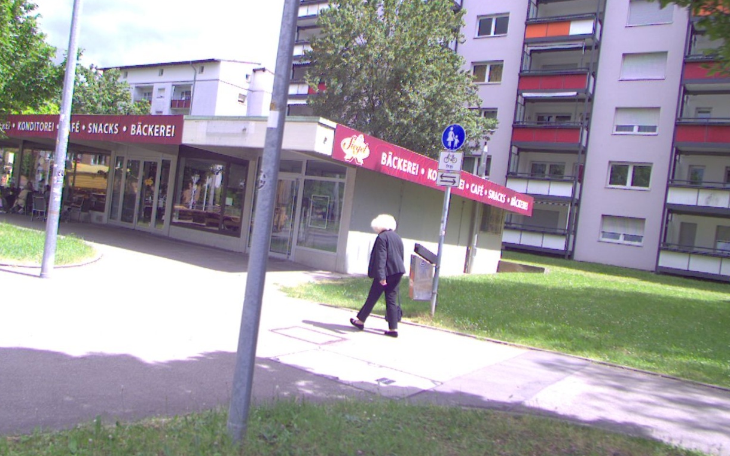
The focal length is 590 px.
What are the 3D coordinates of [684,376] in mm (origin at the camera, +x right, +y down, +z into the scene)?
(3824, 1713, 7448)

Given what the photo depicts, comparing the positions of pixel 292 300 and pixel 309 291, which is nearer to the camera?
pixel 292 300

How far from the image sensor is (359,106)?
2989 centimetres

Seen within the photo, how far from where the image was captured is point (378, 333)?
808 cm

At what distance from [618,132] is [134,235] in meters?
25.4

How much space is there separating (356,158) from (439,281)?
395 centimetres

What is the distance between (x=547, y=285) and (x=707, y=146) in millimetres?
14939

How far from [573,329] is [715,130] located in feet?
72.8

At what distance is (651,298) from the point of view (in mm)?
16964

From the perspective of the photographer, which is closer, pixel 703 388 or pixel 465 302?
pixel 703 388

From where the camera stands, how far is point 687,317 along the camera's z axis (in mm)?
13339

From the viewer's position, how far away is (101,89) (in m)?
54.9

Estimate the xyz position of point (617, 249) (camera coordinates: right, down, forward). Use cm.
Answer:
(1304, 108, 3193)

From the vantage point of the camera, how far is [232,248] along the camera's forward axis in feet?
57.9

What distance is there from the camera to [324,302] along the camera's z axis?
1037 centimetres

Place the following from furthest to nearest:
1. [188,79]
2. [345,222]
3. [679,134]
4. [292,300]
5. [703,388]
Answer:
[188,79] > [679,134] > [345,222] > [292,300] > [703,388]

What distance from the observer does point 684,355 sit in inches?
335

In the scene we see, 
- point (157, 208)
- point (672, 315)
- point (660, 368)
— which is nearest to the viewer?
point (660, 368)

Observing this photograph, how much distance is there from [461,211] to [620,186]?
15.3 metres

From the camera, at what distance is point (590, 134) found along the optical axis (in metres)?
32.9

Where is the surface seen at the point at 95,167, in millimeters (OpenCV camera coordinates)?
(-15974, -3486, 33729)

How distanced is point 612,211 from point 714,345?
23.4 meters
